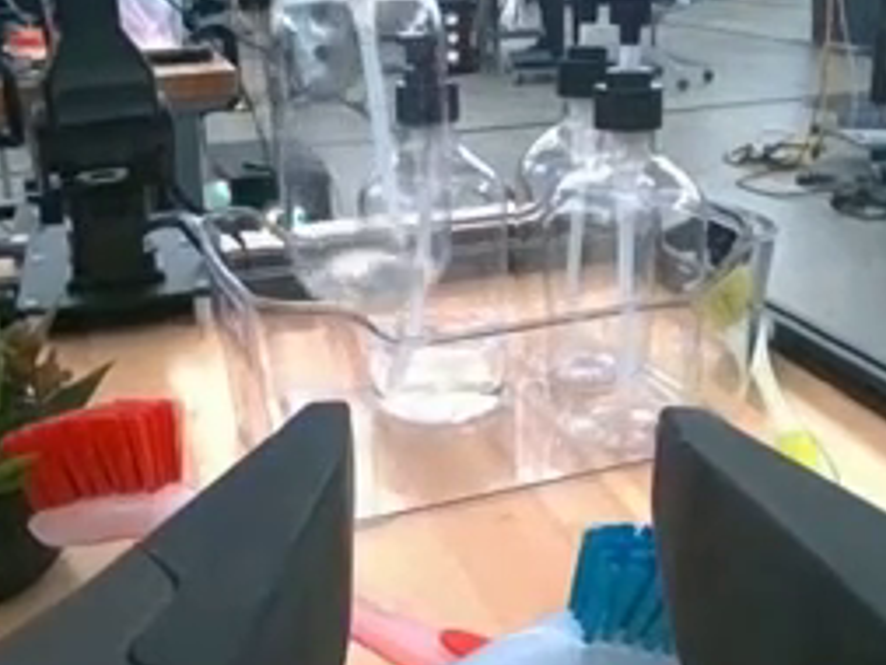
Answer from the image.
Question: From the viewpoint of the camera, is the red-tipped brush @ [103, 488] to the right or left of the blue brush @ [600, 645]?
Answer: left

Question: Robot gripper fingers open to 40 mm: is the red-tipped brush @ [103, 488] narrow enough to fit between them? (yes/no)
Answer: no

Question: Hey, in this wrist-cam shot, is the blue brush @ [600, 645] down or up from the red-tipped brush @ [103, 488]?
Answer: down

